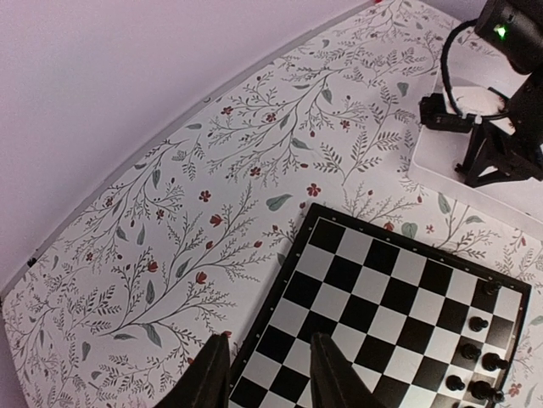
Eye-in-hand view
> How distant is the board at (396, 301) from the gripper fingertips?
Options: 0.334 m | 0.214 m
0.214 m
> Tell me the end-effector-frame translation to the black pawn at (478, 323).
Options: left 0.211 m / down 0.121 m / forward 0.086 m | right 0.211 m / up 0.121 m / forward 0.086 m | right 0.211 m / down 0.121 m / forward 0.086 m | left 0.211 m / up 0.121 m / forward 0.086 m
right 0.211 m / down 0.121 m / forward 0.086 m
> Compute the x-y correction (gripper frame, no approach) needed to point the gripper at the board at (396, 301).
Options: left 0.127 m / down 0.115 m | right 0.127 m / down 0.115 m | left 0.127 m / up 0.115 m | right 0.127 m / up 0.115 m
right 0.127 m / down 0.115 m
